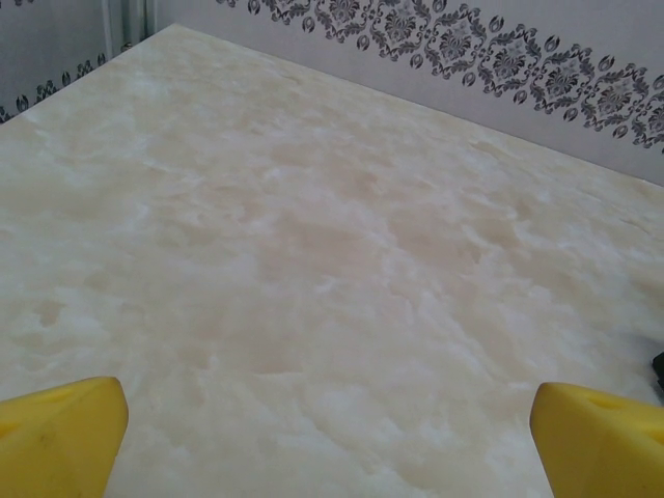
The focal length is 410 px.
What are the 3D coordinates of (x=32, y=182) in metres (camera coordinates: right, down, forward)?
(-0.169, -0.041, 0.234)

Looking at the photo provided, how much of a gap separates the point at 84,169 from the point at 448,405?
251 millimetres

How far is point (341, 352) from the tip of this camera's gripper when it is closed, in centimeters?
11.4

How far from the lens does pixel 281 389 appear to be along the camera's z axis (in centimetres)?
18.4

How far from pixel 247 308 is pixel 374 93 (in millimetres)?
327

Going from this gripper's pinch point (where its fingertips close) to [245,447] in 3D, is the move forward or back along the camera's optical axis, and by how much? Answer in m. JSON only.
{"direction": "forward", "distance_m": 0.069}

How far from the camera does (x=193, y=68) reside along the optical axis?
1.255 ft

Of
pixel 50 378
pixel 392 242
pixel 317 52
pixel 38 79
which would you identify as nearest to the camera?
pixel 50 378

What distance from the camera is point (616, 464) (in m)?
0.068

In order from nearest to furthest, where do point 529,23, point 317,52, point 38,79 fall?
1. point 38,79
2. point 529,23
3. point 317,52

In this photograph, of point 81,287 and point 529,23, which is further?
point 529,23

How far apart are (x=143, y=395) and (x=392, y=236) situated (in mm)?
182

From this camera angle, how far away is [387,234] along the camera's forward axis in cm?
28.1

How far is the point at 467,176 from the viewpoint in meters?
0.368

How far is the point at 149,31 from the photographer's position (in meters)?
0.443

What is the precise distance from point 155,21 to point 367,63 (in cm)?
23.8

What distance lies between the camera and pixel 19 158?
244 mm

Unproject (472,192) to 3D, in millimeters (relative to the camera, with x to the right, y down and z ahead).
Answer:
(127, -52, 352)

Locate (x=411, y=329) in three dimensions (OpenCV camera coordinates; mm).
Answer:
(48, 43, 228)

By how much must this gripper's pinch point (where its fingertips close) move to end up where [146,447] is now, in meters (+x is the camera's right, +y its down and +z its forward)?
(-0.069, 0.040, 0.060)

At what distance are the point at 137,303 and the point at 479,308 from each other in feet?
0.641

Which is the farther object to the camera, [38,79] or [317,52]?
[317,52]

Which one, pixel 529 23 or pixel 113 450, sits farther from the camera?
pixel 529 23

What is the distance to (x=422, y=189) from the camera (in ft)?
1.097

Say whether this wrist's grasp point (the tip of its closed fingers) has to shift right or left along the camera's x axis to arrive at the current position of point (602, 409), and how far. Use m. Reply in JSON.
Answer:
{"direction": "right", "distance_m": 0.051}

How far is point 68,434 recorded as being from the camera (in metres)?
0.076

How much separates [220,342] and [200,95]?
0.244 m
